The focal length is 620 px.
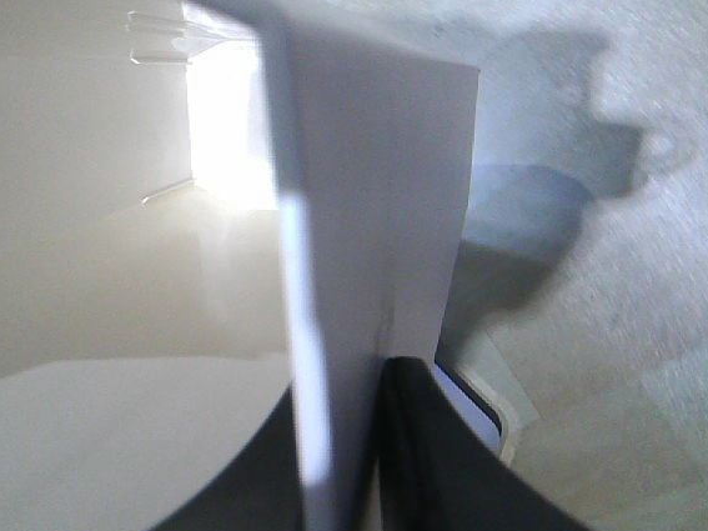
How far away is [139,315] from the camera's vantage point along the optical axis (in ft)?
1.30

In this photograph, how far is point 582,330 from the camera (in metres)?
0.70

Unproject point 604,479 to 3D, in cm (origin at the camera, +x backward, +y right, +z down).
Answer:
(-73.0, 29.3, 24.9)

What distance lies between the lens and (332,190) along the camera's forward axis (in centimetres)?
9.8

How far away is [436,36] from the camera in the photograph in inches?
26.11

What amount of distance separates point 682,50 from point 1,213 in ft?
2.02

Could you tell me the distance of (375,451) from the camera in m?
0.12

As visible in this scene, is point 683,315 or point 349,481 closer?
point 349,481

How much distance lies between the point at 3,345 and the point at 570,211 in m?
0.55

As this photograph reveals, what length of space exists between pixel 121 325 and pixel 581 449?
0.57 m

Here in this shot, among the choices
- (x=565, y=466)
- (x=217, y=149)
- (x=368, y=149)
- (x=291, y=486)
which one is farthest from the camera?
(x=565, y=466)

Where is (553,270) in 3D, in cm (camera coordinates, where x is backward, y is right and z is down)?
(-69.5, 22.5, 0.6)

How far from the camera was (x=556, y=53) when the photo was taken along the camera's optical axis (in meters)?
0.64

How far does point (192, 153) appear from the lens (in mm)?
610

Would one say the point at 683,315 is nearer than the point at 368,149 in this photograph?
No

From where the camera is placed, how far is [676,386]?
2.227 feet

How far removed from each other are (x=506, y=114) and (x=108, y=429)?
21.29 inches

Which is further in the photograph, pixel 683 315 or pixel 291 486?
pixel 683 315

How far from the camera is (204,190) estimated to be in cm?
58.6

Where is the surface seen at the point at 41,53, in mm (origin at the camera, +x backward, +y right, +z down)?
(-391, -197, -134)

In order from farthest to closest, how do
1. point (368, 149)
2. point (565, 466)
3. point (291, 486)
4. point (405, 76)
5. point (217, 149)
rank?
point (565, 466) → point (217, 149) → point (405, 76) → point (368, 149) → point (291, 486)

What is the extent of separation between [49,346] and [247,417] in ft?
0.48

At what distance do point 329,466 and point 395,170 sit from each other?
0.07m
